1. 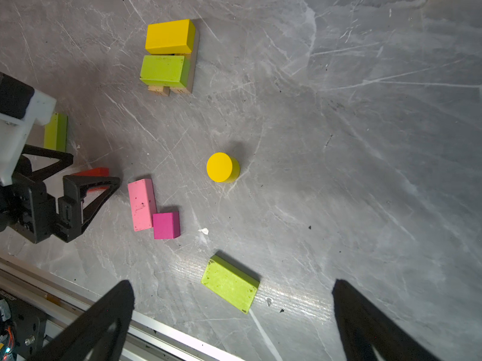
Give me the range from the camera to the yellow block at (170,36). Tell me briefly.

Looks like 9.4 in.

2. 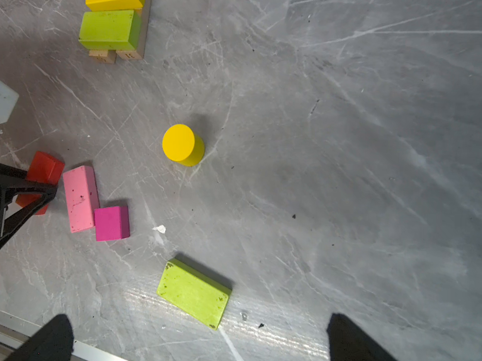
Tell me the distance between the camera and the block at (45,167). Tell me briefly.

9.9 in or so.

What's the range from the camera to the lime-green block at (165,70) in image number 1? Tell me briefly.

Roughly 9.3 in.

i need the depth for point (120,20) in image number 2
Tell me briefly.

Point (120,20) in image number 2 sits about 9.2 in away.

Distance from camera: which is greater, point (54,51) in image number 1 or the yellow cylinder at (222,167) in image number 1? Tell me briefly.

Point (54,51) in image number 1 is deeper.

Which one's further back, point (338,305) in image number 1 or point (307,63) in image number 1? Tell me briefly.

The more distant is point (307,63) in image number 1.

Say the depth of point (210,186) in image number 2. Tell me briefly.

Close to 9.4 in.

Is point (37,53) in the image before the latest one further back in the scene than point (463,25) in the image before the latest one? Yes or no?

Yes

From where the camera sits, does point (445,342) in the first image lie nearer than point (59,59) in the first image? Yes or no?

Yes

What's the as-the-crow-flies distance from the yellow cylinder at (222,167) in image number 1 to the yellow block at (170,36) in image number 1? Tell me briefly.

Best guess: 6.5 in.

